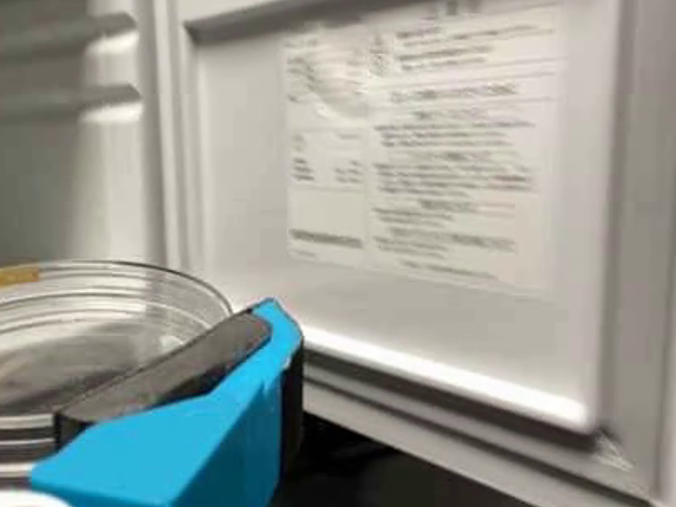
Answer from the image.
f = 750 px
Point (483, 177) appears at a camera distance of 30.7 centimeters.
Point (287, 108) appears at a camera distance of 39.0 centimeters.
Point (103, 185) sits 51.6 centimeters from the camera.
